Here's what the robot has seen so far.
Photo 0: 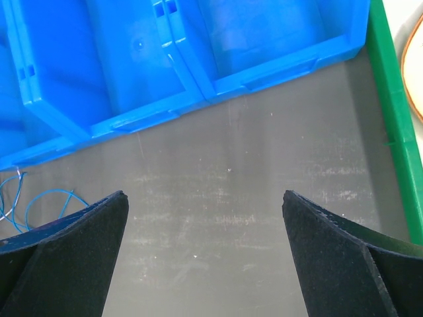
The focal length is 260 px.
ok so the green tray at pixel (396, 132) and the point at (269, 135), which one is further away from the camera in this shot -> point at (269, 135)
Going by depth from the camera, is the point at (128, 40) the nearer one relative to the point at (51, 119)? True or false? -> false
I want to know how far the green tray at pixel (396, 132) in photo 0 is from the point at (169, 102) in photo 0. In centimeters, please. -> 21.2
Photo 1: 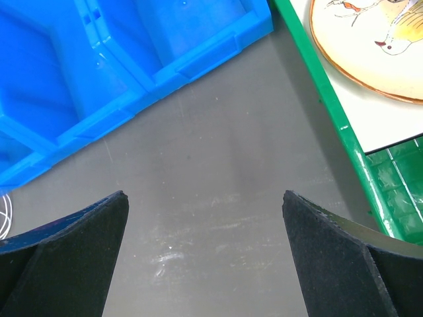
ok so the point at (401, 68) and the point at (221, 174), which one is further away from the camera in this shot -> point at (221, 174)
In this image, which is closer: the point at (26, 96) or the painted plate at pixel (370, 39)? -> painted plate at pixel (370, 39)
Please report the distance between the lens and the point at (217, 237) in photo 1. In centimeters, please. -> 31.2
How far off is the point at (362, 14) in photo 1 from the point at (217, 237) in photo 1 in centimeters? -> 28.3
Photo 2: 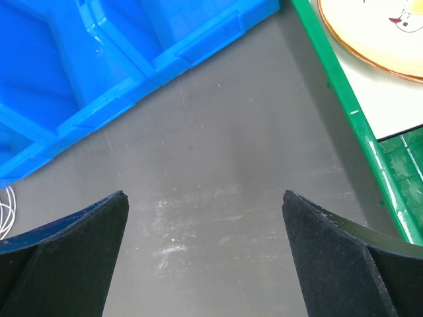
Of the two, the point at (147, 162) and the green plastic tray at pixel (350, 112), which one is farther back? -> point at (147, 162)
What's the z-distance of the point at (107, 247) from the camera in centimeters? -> 11.8
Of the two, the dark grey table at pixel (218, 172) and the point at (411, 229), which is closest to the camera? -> point at (411, 229)
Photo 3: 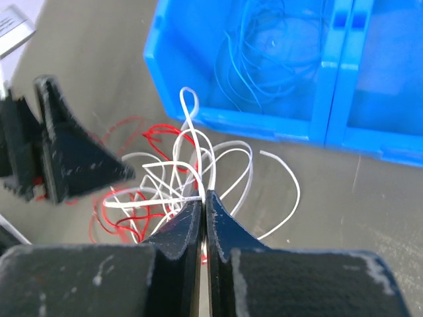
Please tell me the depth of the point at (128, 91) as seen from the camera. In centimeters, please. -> 36.5
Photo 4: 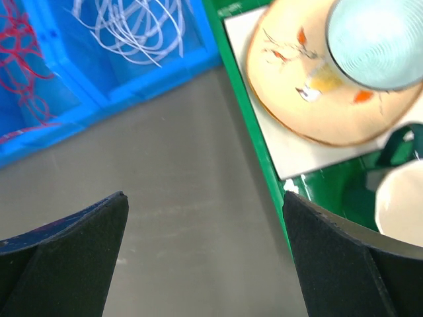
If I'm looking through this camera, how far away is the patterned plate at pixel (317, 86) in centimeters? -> 30.6
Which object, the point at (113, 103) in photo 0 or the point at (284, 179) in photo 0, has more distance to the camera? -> point at (113, 103) in photo 0
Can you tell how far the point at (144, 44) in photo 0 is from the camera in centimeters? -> 33.6
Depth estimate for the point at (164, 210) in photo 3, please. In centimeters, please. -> 31.4
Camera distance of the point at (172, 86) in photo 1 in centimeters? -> 30.1
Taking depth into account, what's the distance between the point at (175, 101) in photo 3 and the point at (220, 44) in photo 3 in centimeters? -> 11.0
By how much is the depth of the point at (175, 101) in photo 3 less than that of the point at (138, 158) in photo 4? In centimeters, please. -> 10.3
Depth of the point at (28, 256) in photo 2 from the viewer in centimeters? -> 6.7
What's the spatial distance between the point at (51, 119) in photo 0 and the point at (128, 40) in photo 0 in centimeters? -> 15.0
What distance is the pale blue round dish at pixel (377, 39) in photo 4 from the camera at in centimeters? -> 25.7
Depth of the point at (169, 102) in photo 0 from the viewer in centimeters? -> 27.0
